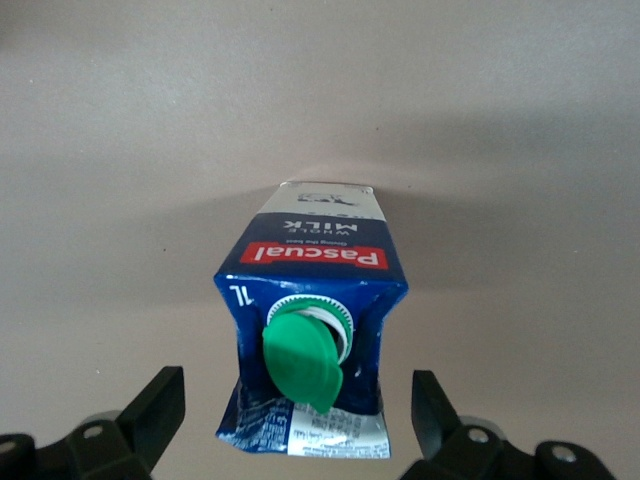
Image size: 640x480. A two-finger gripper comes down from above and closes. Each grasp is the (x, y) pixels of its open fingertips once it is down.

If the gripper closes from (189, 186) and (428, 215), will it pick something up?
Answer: No

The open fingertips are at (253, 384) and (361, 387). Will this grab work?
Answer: No

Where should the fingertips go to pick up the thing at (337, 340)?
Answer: [[217, 339], [406, 347]]

